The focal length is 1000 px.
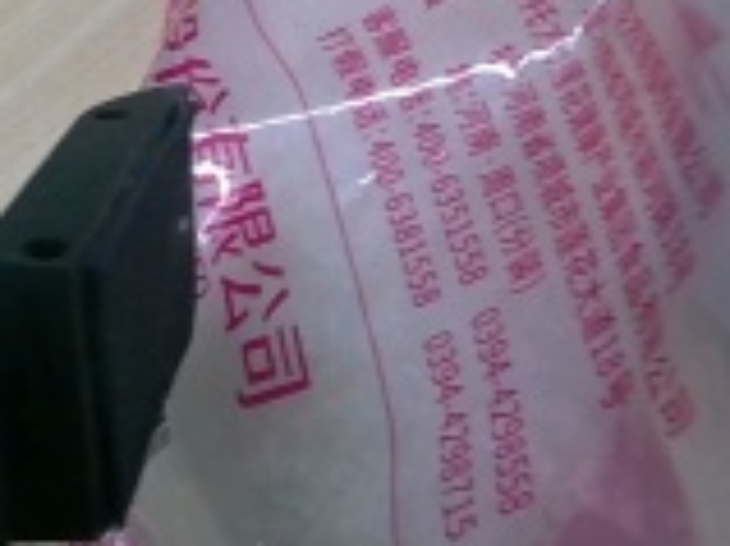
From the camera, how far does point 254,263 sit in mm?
97

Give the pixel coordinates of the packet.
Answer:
[599, 213]

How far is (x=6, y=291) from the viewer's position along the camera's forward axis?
0.063 m

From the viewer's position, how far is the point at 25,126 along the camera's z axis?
16.9 cm

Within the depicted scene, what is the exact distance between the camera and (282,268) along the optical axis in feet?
0.318

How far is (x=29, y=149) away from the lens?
0.167 meters
